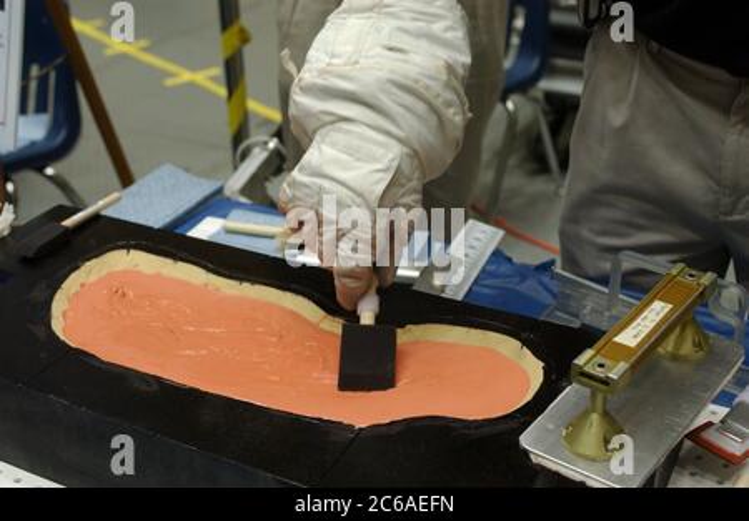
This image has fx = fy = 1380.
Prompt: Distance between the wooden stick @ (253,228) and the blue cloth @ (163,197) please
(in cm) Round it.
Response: Approximately 13 cm.

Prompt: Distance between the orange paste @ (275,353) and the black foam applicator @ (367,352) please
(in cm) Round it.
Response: Approximately 9 cm.

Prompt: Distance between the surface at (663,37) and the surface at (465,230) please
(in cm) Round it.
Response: Approximately 38 cm.

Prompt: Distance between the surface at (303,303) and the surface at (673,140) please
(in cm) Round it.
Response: Approximately 37 cm.

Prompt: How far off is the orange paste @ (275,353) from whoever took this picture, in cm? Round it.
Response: Its depth is about 124 cm.

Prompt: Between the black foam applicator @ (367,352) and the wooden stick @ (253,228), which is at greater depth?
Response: That would be the wooden stick.

